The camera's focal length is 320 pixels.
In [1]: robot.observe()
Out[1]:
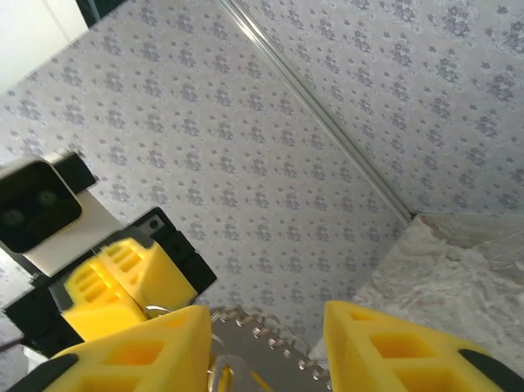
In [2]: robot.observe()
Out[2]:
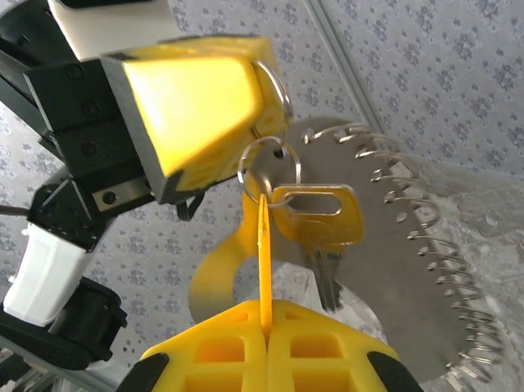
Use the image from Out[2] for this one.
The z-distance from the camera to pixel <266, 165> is 13.2 cm.
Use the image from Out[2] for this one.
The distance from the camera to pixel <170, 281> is 82.7 cm.
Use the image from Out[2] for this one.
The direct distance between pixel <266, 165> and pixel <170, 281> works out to 77.2 cm.
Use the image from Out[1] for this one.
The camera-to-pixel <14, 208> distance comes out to 17.0 cm.
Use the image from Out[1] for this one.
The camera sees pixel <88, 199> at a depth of 19.7 cm.
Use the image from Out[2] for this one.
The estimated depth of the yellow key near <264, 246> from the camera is 7.9 cm.
